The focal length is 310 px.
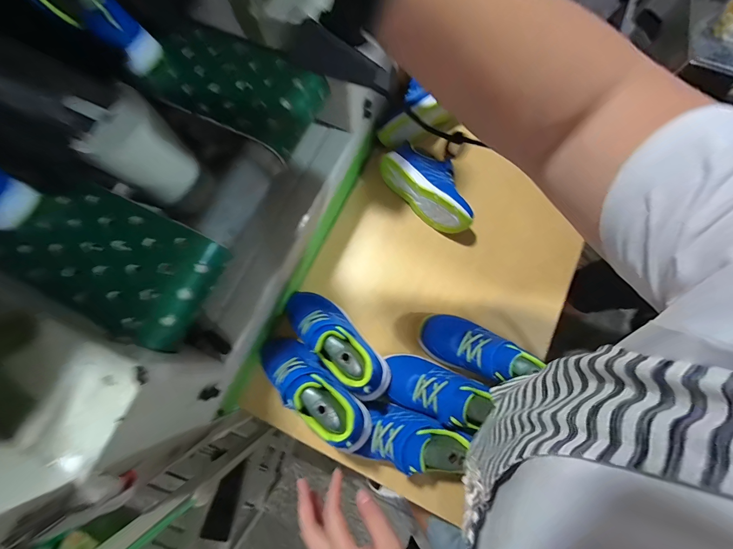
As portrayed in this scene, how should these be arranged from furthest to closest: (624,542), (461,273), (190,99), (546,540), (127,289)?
(461,273) > (190,99) > (127,289) > (546,540) > (624,542)

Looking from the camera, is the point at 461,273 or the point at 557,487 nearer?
the point at 557,487

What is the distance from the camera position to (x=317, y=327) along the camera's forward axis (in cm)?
47.3

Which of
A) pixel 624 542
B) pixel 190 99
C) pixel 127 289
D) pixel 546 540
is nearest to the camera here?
pixel 624 542

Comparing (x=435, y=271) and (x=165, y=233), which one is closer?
(x=165, y=233)

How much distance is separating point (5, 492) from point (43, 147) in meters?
0.415

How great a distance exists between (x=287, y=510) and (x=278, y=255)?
1.209 metres

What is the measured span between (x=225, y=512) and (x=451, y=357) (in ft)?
1.963

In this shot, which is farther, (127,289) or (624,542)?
(127,289)

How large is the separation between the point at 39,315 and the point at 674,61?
3.743ft

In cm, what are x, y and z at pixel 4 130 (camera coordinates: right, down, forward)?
(-45.4, -18.0, 38.8)

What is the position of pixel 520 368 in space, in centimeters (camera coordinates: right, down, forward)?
(23.9, 14.6, 48.1)

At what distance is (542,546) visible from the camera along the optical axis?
0.194 metres

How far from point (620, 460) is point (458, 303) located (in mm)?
438

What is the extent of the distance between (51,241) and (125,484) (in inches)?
11.77

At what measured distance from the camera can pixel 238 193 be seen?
15.37 inches

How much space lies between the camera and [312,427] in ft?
1.482

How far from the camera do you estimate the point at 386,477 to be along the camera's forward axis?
0.528m

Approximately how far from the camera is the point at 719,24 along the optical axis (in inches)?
21.60

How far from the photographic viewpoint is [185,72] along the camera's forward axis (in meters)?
0.435

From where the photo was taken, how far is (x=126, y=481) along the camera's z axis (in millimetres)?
321

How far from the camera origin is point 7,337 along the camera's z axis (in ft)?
0.953

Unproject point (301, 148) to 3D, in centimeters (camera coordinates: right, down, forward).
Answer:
(-11.7, -22.6, 55.5)
